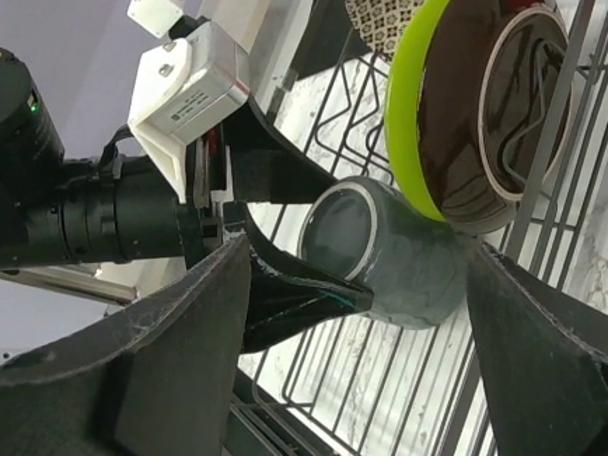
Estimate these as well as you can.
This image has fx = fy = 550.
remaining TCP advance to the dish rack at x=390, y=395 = 60 mm
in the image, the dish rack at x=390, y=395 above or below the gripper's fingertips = below
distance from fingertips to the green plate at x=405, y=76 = 167 mm
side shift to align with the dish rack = right: 21 mm
